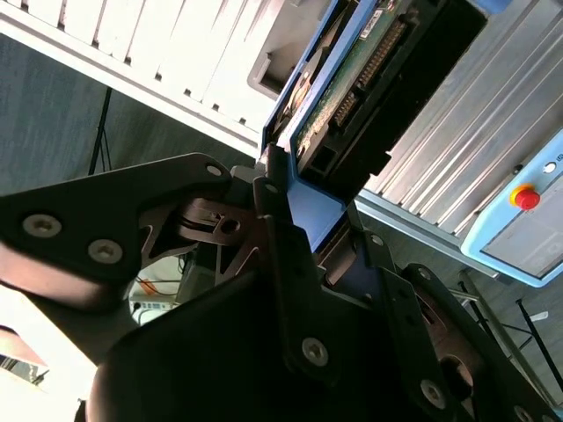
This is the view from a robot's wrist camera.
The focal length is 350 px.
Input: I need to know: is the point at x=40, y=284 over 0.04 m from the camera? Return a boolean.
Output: True
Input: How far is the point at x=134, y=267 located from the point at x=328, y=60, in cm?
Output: 12.7 cm
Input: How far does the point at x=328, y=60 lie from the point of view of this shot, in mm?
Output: 155 mm
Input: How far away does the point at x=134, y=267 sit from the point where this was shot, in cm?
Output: 6.9 cm
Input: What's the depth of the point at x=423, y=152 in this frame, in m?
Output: 0.502 m
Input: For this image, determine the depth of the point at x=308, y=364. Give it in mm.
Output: 63 mm
